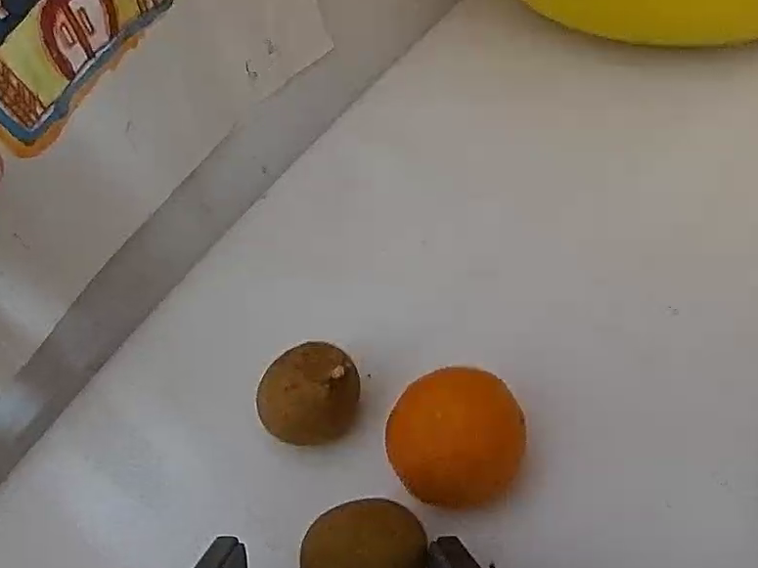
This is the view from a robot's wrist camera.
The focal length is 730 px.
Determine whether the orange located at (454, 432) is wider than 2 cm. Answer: Yes
